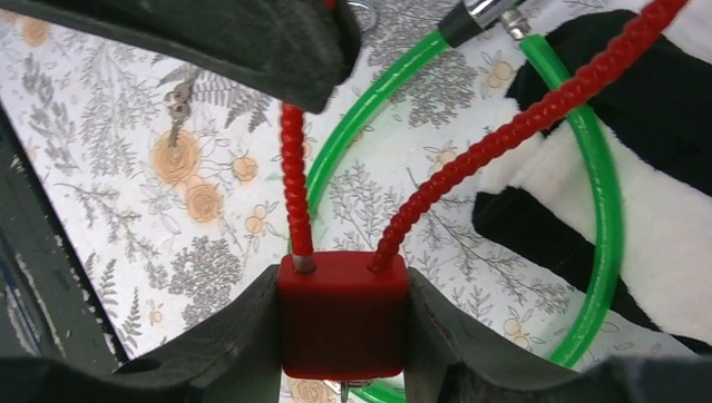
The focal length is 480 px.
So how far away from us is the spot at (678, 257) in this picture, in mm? It's about 215 mm away.
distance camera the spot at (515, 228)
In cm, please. I'd say 25.6 cm.
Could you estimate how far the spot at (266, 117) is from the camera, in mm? It's about 327 mm away.
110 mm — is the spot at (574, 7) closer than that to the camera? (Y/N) N
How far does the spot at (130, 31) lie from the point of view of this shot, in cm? Its depth is about 8.5 cm.
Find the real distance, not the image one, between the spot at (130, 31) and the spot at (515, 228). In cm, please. They're about 21.5 cm apart.
